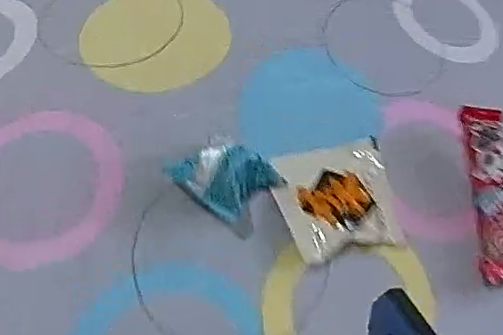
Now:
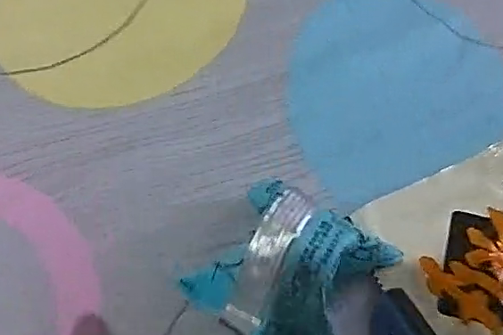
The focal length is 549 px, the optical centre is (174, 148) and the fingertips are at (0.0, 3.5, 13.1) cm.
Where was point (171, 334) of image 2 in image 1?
[158, 198]
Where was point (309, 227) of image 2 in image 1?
[232, 147]
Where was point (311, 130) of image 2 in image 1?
[248, 117]
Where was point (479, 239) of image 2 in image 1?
[334, 182]
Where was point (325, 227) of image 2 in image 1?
[240, 148]
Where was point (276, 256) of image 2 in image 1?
[215, 158]
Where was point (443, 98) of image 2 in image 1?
[333, 114]
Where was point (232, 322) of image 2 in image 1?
[190, 189]
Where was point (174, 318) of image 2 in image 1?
[160, 190]
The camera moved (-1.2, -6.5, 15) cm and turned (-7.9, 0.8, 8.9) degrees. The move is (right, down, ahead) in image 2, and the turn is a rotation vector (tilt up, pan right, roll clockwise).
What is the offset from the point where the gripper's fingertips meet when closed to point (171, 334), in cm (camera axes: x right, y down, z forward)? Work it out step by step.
Match in image 1: (158, 198)
Lens distortion: small
With the camera's turn undone = (158, 198) rotated by (7.9, -0.8, -8.9) degrees = (152, 125)
Parallax in y = 125 - 334 = -209 px
Pixels from centre = 125 - 148 = -23 px
Depth = (focal length * move down - pixels from centre * move ahead) / parallax = (549 * (-6.5) - (-23) * 15) / (-209) = (-3568.5 - (-345)) / (-209) = -3223.5 / (-209) = 15.4 cm
Right of the camera ~ -0.1 cm
Down from the camera ~ 5.5 cm
Offset = (right, down, depth) - fingertips = (-0.1, 5.5, 15.4) - (0.0, 3.5, 13.1) = (-0.1, 2.0, 2.3) cm
Is that point where the fingertips would close? no
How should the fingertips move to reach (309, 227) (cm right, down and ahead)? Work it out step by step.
Match in image 1: (232, 147)
Lens distortion: small
With the camera's turn undone = (232, 147) rotated by (7.9, -0.8, -8.9) degrees = (218, 63)
Parallax in y = 63 - 227 = -164 px
Pixels from centre = 63 - 148 = -85 px
Depth = (focal length * move down - pixels from centre * move ahead) / parallax = (549 * (-6.5) - (-85) * 15) / (-164) = (-3568.5 - (-1275)) / (-164) = -2293.5 / (-164) = 14.0 cm
Right of the camera ~ 3.6 cm
Down from the camera ~ 2.1 cm
Offset = (right, down, depth) - fingertips = (3.6, 2.1, 14.0) - (0.0, 3.5, 13.1) = (3.6, -1.4, 0.9) cm
Is that point where the fingertips would close? maybe
